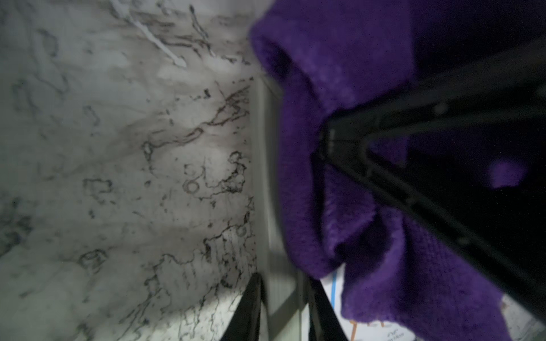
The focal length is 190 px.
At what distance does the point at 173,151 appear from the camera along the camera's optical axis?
0.078 meters

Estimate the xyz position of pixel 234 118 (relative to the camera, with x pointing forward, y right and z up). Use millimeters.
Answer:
(84, -18, 22)

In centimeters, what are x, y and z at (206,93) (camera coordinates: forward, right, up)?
(7.9, -2.9, 3.0)

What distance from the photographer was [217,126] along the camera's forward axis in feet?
0.270

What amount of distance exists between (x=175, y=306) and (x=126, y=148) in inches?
2.63

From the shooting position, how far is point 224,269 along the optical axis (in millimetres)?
91

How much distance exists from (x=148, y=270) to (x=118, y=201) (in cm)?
3.0

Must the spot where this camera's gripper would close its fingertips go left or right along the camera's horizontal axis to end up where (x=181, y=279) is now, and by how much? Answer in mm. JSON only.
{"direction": "left", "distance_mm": 43}

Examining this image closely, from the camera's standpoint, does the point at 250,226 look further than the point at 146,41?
Yes

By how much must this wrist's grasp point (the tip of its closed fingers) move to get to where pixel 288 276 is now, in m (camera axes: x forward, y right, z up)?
(-0.016, 0.005, 0.010)

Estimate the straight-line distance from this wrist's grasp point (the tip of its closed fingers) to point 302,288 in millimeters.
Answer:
16

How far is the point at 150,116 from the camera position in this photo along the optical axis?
0.074 metres

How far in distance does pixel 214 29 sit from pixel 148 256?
9.1 centimetres

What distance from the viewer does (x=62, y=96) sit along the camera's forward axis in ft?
0.211

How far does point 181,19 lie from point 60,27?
3.7 centimetres

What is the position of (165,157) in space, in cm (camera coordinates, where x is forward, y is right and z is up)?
(7.7, -4.5, 0.5)

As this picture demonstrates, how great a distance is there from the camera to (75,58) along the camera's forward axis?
2.52 inches

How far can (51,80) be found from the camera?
6.3cm

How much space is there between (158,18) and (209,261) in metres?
0.094

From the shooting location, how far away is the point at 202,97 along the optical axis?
7.9 cm

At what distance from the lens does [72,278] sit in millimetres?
72
